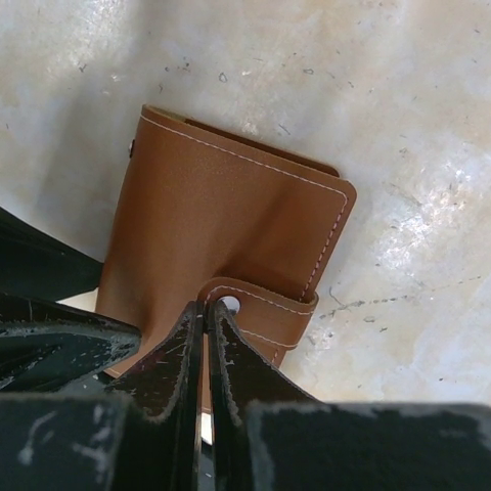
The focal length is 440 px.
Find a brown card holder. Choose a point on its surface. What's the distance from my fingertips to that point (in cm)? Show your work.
Where the fingertips would meet: at (207, 309), depth ≈ 14.9 cm
Brown card holder: at (235, 209), depth ≈ 14.8 cm
Ahead = object depth - fingertip depth = 14.8 - 14.9 = -0.1 cm
Right of the fingertips ≈ 0.9 cm
Down from the fingertips ≈ -3.4 cm
Distance = sqrt(ahead^2 + right^2 + down^2) = sqrt((-0.1)^2 + 0.9^2 + (-3.4)^2) = 3.5 cm
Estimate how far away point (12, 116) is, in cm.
17.3
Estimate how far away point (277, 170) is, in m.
0.142
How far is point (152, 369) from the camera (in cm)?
8.8
